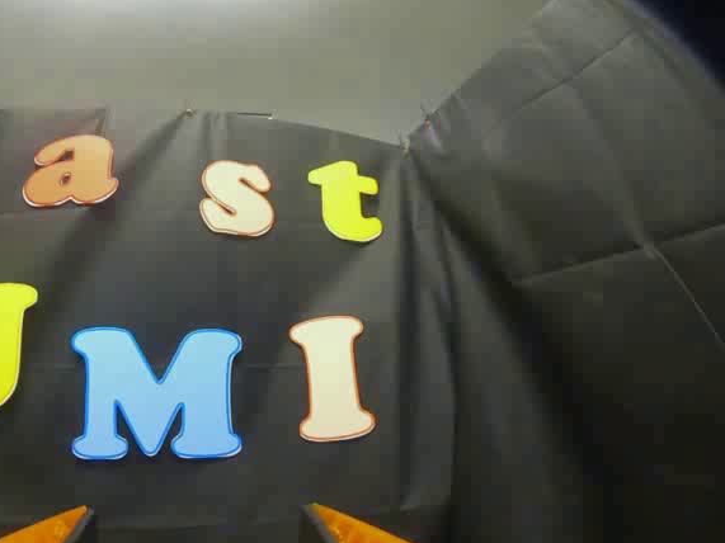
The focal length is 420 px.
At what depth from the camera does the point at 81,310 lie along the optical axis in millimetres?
656

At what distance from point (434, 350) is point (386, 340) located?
11.6cm

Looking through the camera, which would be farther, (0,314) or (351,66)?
(351,66)

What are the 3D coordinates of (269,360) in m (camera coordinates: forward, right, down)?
(0.794, -0.182, 0.204)

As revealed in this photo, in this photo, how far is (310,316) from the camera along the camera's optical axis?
0.876 meters

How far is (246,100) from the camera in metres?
1.562

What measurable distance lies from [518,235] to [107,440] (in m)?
0.920

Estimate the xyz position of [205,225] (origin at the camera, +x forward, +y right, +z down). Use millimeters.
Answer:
(856, -332, -123)

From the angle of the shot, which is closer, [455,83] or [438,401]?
[438,401]

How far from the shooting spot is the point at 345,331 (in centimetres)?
87.4

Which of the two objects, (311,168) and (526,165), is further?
(311,168)

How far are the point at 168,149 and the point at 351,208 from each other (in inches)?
18.93

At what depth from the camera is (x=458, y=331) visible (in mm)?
916

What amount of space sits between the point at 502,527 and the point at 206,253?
0.891 meters

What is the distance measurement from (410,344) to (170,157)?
29.41 inches

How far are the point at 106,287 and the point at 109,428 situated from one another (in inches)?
12.62

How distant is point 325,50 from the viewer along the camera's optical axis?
1.583 metres

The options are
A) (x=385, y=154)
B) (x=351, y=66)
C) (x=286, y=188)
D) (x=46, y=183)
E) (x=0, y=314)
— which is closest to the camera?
(x=0, y=314)

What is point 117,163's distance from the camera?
830 mm

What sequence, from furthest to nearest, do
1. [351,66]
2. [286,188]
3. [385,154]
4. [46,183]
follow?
[351,66], [385,154], [286,188], [46,183]

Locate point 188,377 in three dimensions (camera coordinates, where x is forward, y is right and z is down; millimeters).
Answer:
(701, -320, 226)

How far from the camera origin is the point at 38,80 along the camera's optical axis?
4.290ft

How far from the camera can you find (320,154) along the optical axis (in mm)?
1114
